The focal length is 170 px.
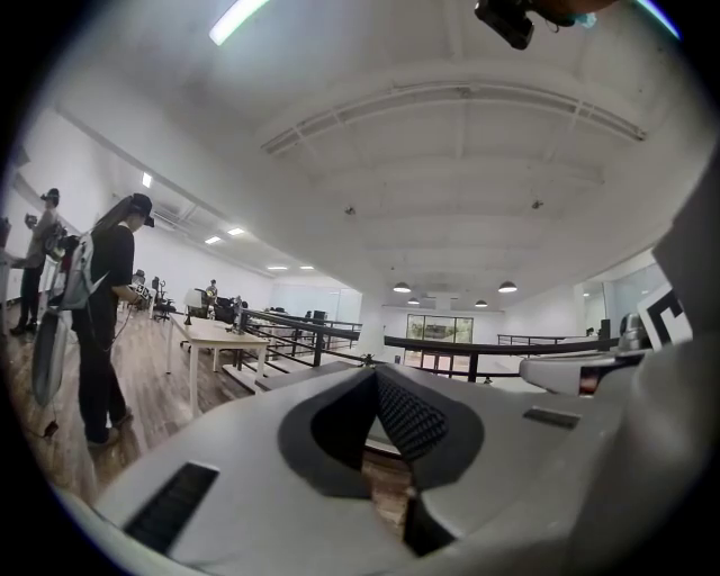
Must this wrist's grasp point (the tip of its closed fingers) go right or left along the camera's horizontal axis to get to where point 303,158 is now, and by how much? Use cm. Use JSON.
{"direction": "left", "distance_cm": 102.7}

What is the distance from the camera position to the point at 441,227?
3.584m

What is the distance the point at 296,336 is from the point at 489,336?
6.657 m

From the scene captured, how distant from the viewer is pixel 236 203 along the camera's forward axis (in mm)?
1751

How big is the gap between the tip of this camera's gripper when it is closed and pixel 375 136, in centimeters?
264.0

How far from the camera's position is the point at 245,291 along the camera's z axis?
17.679 ft

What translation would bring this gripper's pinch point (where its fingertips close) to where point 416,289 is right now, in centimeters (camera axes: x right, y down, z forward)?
(175.5, 7.8, 593.9)

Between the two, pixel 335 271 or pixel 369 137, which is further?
pixel 335 271

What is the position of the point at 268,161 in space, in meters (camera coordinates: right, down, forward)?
(-1.486, -1.856, 1.969)

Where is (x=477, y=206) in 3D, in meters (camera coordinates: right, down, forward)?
(2.097, -1.536, 2.765)

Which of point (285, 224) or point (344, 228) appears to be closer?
point (285, 224)

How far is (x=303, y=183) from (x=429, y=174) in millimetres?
2129

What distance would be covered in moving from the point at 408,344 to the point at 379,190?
8.885 ft

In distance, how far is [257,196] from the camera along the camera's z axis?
1986 millimetres

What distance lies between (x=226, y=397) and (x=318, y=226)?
3083 millimetres

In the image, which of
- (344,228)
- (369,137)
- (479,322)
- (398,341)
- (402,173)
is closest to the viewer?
(398,341)

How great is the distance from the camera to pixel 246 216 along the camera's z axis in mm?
1928

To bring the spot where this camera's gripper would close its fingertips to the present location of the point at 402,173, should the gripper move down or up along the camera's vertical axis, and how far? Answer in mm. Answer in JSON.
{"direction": "up", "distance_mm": 1836}

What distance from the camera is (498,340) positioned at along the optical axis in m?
5.432

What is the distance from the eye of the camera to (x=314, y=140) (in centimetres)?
188.0

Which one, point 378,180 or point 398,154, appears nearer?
point 398,154

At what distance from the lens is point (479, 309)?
19.358 ft

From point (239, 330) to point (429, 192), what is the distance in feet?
11.347

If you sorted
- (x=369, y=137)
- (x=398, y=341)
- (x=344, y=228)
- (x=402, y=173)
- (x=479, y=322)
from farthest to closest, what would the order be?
(x=479, y=322)
(x=344, y=228)
(x=402, y=173)
(x=369, y=137)
(x=398, y=341)

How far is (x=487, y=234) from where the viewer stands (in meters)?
3.423

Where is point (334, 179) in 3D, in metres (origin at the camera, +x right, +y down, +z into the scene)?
(-0.586, -1.858, 2.638)

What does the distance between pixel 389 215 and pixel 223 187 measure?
9.841 ft
